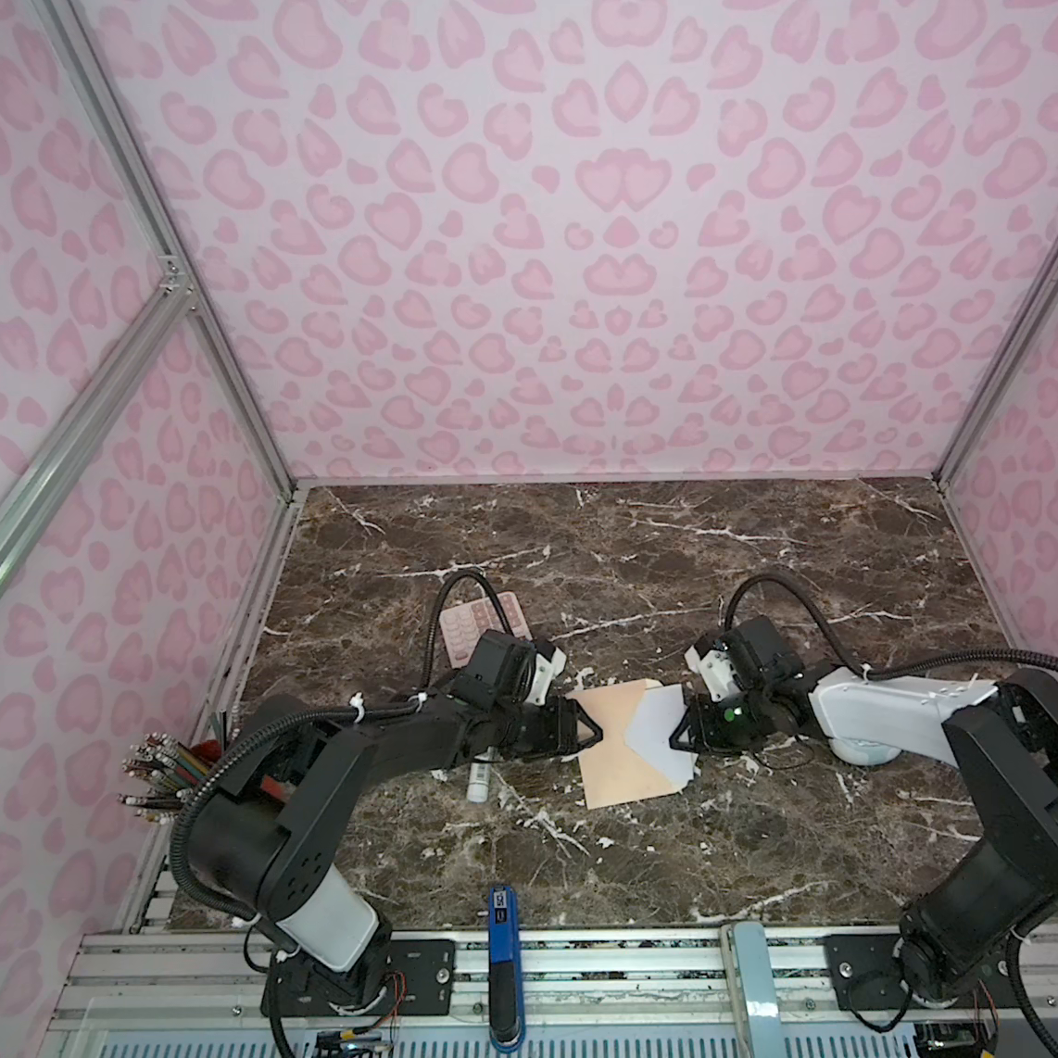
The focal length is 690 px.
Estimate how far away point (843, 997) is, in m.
0.732
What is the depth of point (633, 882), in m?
0.811
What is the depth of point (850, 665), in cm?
67.6
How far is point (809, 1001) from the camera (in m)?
0.731
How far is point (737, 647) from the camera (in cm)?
78.1
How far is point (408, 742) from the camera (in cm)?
58.9
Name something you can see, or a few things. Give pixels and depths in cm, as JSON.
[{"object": "aluminium base rail frame", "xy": [680, 993], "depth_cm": 73.9}, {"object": "blue black tool on rail", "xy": [506, 981], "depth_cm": 72.3}]
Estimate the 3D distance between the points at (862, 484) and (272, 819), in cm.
107.7
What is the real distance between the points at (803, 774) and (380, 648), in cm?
61.3
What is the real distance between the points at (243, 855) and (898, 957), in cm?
67.6
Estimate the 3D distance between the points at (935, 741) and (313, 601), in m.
0.873
